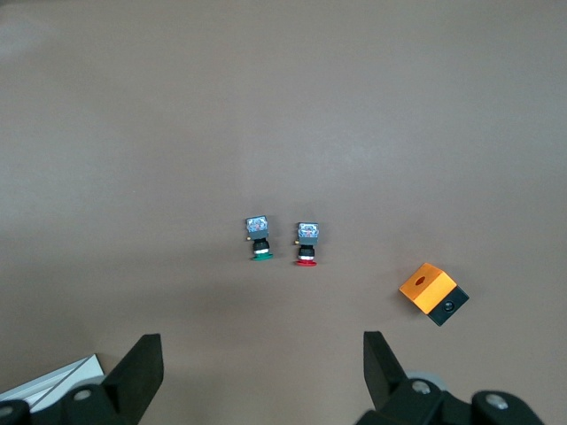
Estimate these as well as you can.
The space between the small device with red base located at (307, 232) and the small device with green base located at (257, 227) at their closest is 0.044 meters.
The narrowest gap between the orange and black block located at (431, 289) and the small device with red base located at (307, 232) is 0.160 meters.
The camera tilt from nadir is 4 deg.
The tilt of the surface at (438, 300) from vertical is 90 deg.
